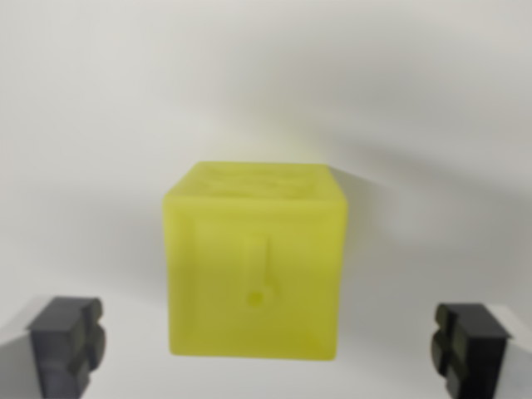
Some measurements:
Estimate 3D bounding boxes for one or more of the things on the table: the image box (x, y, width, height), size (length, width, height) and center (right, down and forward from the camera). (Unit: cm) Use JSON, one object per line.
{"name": "yellow cube", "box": [163, 162, 184, 198], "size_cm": [5.1, 5.0, 5.5], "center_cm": [-0.3, 1.6, 14.7]}

